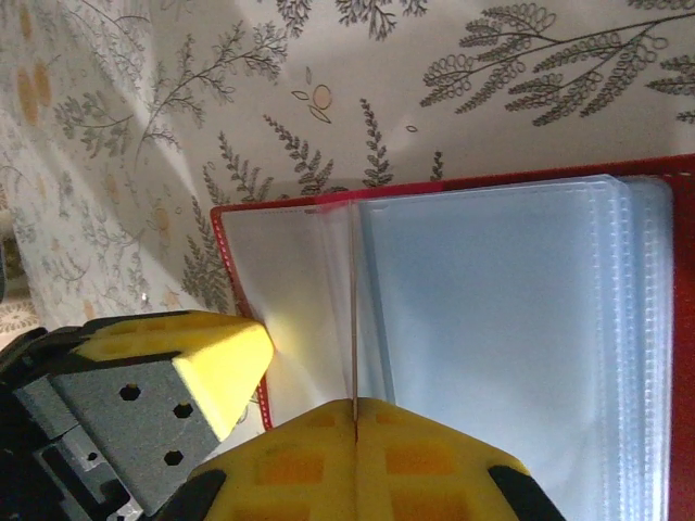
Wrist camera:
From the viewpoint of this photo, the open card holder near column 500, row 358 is 0.10 m away.
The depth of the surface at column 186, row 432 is 0.14 m.
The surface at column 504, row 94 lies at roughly 0.10 m from the camera.
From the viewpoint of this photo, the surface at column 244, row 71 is 0.15 m away.
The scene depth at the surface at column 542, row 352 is 0.10 m.
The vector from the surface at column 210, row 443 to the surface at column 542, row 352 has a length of 0.11 m.
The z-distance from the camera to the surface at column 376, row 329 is 0.13 m.
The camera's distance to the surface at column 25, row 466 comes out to 0.13 m.
